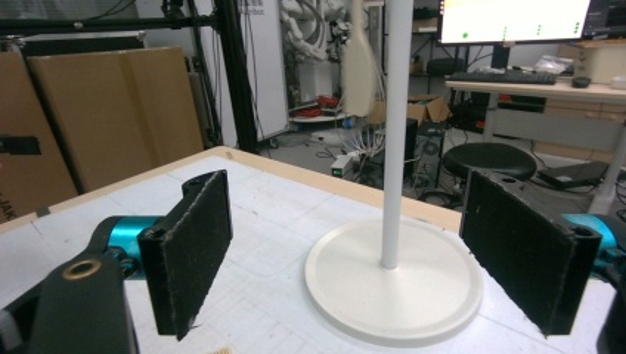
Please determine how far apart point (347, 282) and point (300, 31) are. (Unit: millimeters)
2909
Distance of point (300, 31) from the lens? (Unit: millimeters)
2898
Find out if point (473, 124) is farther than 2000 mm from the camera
yes
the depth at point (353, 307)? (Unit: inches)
13.3
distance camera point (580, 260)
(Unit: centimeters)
6.1
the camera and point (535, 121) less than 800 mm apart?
no
